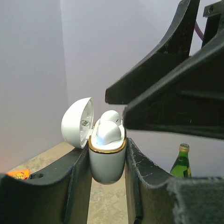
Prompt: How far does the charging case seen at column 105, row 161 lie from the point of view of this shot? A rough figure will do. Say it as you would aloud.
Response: Ten centimetres.

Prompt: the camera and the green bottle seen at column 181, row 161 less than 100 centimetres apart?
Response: Yes.

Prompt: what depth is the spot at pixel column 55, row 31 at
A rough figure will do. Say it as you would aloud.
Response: Eighty centimetres.

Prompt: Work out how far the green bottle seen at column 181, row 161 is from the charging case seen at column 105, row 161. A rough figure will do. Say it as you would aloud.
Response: Forty-eight centimetres.

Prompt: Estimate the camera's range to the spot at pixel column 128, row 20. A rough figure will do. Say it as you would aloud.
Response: Sixty-eight centimetres.

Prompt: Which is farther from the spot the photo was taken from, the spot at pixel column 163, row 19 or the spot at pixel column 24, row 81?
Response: The spot at pixel column 24, row 81.

